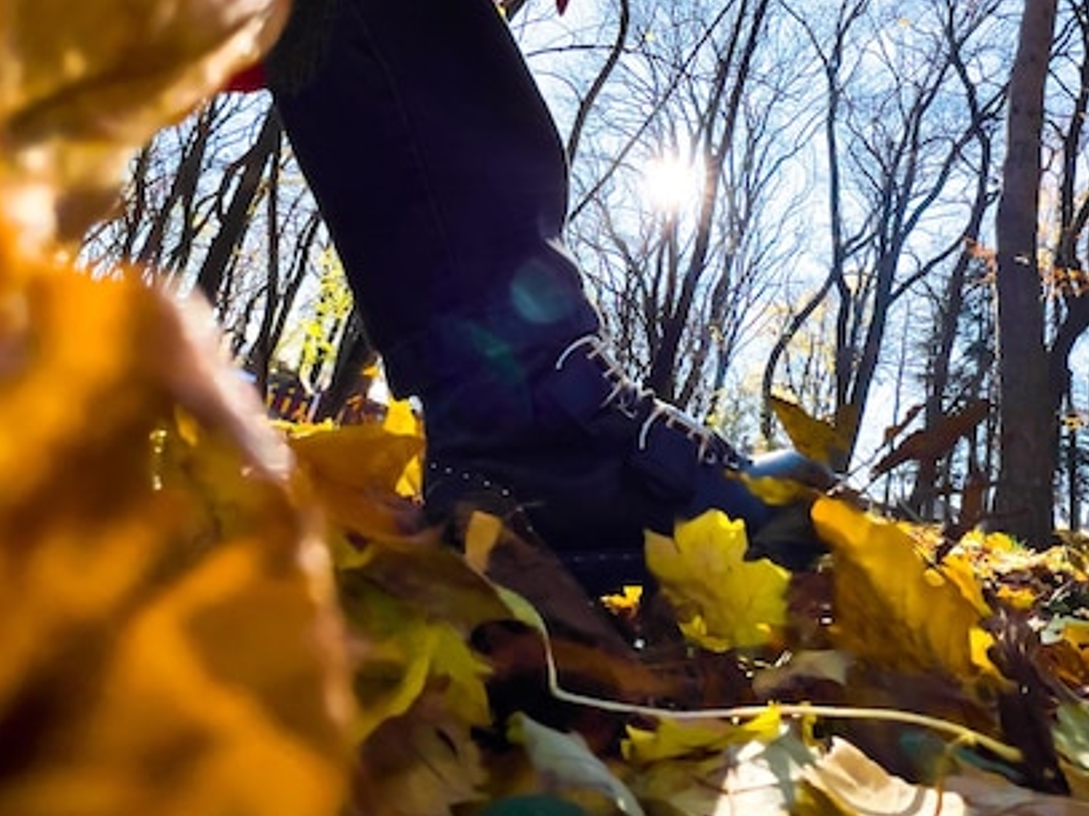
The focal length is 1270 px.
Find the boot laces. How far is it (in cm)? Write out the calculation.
Position in the image: (648, 405)
Edges: (565, 349), (739, 461)
Apparent span = sqrt((739 - 565)^2 + (461 - 349)^2) = 207 px
Real span: about 11.4 cm
Depth = focal length * real span / apparent span = 1270 * 11.4 / 207 = 69.9 cm
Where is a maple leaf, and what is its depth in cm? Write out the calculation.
Position in the image: (903, 600)
Edges: (814, 512), (991, 683)
Apparent span = sqrt((991 - 814)^2 + (683 - 512)^2) = 246 px
Real span: about 10.0 cm
Depth = focal length * real span / apparent span = 1270 * 10.0 / 246 = 51.6 cm
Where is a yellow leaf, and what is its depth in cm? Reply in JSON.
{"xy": [129, 36], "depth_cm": 25.9}
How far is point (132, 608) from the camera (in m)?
0.231
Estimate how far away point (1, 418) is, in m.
0.223
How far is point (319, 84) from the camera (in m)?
0.712
